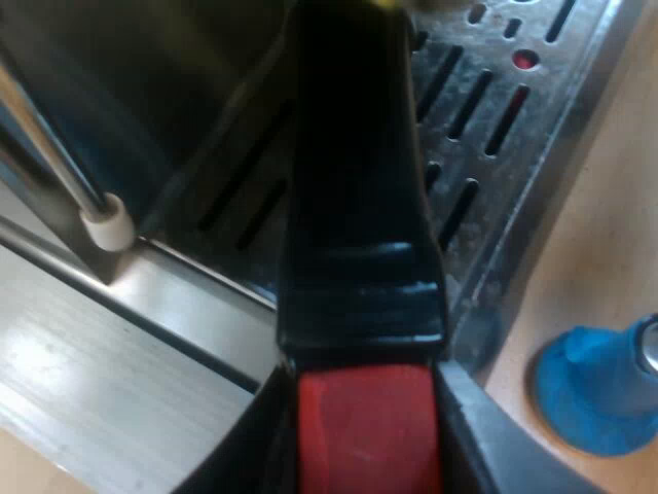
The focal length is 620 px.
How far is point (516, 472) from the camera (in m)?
0.08
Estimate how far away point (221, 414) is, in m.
0.21
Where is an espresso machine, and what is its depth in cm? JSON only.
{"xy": [155, 92], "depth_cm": 20.3}
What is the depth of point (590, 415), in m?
0.24
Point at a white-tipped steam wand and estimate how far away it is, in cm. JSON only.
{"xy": [104, 212], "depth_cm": 19.0}
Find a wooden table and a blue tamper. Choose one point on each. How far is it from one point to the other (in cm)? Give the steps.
Wooden table: at (617, 237), depth ≈ 28.9 cm
Blue tamper: at (592, 396), depth ≈ 23.3 cm
Difference across the image ≈ 7.0 cm
Depth difference = 28.9 - 23.3 = 5.6 cm
Total distance = √(difference across the image² + depth difference²) = √(7.0² + 5.6²) = 9.0 cm
